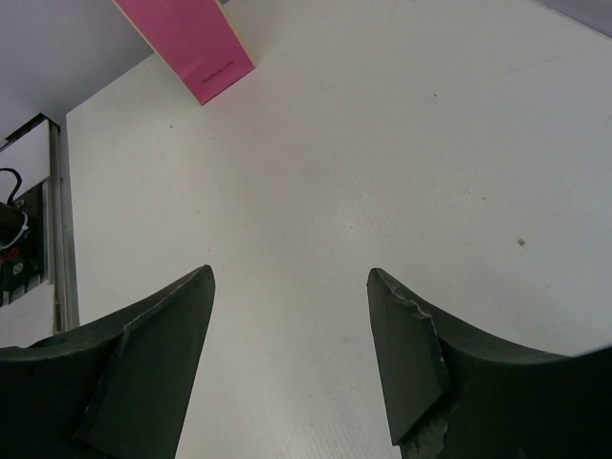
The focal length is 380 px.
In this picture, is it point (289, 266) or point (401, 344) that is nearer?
point (401, 344)

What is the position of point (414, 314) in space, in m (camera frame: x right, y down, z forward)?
(0.027, 0.020, 0.095)

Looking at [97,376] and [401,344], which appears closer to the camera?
[97,376]

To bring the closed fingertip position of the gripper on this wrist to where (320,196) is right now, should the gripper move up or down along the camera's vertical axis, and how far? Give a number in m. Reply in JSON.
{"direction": "up", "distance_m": 0.061}

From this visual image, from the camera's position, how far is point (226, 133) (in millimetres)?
552

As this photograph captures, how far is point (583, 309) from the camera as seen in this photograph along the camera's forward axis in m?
0.292

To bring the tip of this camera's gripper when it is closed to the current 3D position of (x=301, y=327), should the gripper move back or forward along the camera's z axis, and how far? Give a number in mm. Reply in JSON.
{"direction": "forward", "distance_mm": 221}

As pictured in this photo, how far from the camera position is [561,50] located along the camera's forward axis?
1.338 feet

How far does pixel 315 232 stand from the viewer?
41.6cm

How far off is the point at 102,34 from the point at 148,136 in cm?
29.1

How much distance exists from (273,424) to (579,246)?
0.308m

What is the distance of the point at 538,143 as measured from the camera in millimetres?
368

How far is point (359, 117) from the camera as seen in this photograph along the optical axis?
0.471 metres

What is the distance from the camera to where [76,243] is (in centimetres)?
56.2

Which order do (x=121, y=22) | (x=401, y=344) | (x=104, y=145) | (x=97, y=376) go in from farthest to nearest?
(x=121, y=22), (x=104, y=145), (x=401, y=344), (x=97, y=376)

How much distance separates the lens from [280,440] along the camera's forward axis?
0.329 m

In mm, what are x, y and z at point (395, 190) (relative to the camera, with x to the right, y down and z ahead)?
(96, -48, 403)

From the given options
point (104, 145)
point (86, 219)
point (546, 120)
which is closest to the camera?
point (546, 120)

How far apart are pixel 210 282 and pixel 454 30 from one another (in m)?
0.495

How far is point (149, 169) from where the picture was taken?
1.901 ft

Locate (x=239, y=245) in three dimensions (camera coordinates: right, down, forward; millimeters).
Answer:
(-79, 12, 446)

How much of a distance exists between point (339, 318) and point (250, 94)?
385mm

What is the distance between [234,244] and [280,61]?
31.7 cm

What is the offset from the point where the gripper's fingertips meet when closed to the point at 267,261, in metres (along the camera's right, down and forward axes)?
(-0.038, 0.013, 0.272)

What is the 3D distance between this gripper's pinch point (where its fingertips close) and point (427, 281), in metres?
0.231

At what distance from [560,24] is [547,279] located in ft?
1.028

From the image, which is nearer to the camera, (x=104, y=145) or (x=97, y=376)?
(x=97, y=376)
